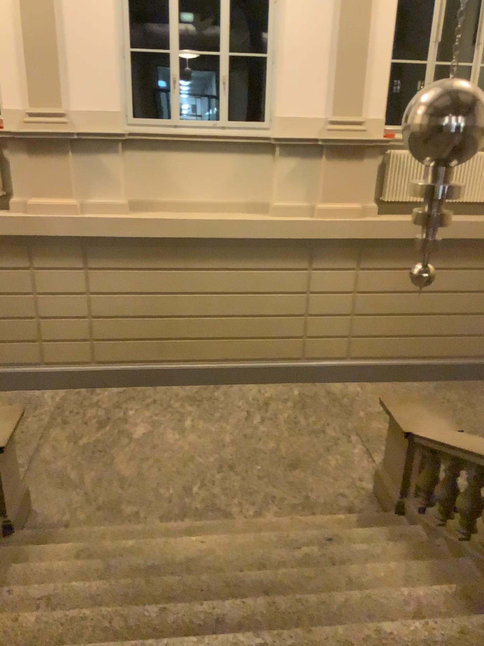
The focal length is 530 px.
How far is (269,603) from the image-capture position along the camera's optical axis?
2.88 m

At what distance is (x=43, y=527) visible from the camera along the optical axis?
4129 millimetres

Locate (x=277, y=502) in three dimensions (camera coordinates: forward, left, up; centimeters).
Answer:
(469, -32, -164)

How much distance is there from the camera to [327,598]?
290 cm

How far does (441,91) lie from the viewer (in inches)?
140

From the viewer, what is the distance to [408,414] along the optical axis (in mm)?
4363

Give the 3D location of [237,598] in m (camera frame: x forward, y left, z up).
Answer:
(2.96, 0.02, -1.56)

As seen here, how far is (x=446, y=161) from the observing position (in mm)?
3797

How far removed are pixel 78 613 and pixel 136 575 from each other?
1.63 ft

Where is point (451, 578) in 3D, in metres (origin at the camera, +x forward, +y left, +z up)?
(3.19, -1.26, -1.57)

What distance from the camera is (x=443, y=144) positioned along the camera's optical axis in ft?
11.9

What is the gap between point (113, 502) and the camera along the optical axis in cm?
470

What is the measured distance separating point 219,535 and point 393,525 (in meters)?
1.35

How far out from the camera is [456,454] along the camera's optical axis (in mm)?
3709
